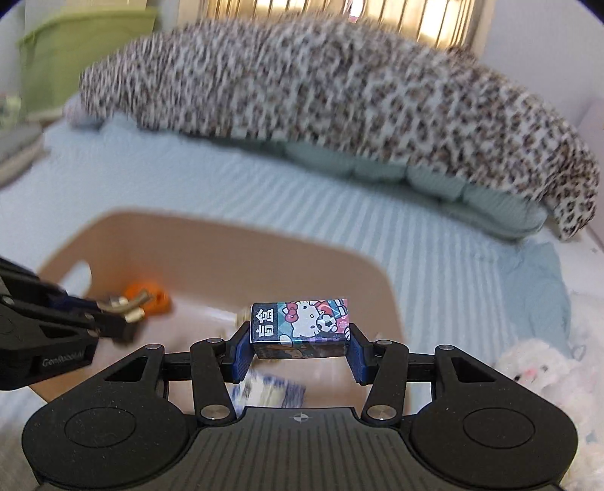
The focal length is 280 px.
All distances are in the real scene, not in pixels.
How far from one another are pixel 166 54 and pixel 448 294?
0.866 m

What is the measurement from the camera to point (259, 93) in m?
0.526

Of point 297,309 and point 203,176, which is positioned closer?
point 297,309

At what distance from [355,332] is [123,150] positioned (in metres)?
0.720

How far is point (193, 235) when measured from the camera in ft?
0.842

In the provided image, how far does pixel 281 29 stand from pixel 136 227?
1.848 ft

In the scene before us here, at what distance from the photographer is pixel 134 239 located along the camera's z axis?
10.26 inches

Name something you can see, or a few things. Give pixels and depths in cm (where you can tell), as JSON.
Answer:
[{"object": "white plush toy", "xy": [535, 370]}, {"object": "small cartoon-cat box", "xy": [299, 324], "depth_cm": 12.5}, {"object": "bin", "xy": [234, 260], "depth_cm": 26.8}, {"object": "green cabinet", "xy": [76, 52]}]

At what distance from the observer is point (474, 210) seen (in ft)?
1.889

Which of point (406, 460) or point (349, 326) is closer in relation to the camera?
point (406, 460)

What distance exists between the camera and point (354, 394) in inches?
10.07

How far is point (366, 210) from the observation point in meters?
0.528

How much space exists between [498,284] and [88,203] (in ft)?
2.526

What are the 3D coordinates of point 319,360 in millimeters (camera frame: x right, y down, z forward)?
(20, 100, 286)

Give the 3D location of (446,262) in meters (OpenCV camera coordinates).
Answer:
(0.255, -0.006, 0.450)

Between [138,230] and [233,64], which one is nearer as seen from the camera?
[138,230]

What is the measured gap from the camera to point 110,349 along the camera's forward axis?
0.243 m

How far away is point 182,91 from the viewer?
56.8 centimetres
